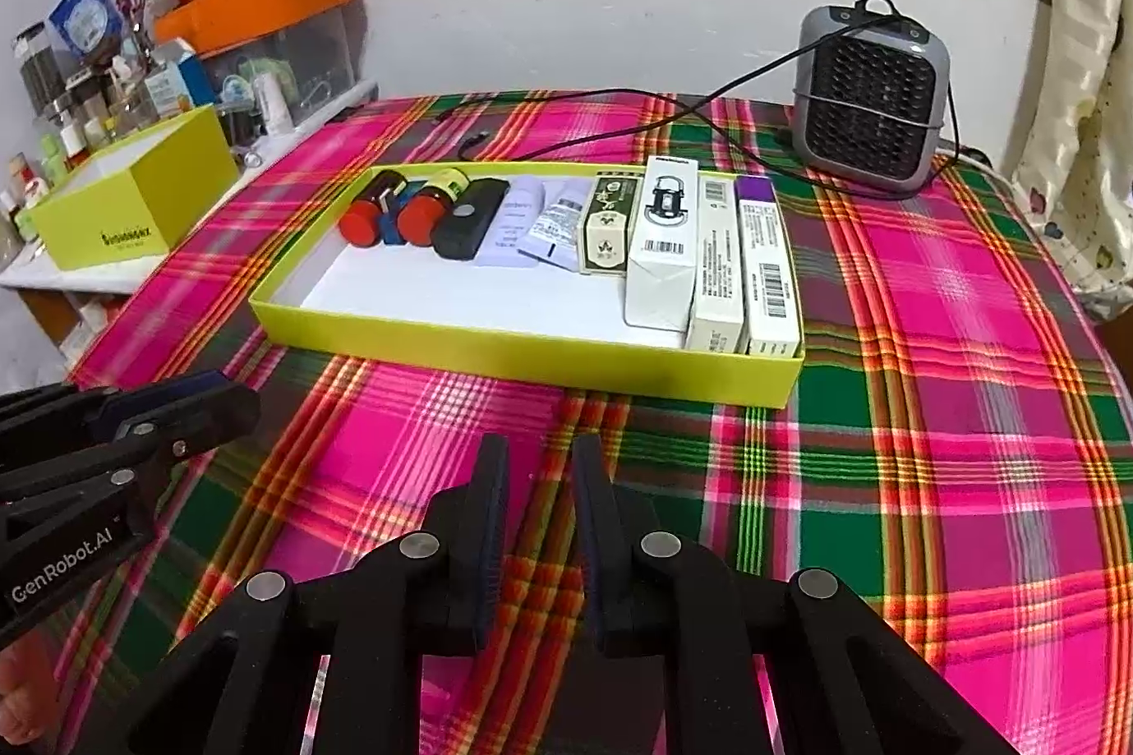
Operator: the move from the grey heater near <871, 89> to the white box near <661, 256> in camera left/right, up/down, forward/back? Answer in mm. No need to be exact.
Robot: left 182 mm, down 135 mm, back 65 mm
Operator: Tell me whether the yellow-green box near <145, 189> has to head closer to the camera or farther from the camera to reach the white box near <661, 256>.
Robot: closer
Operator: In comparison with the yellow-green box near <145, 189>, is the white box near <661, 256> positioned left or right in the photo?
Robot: right
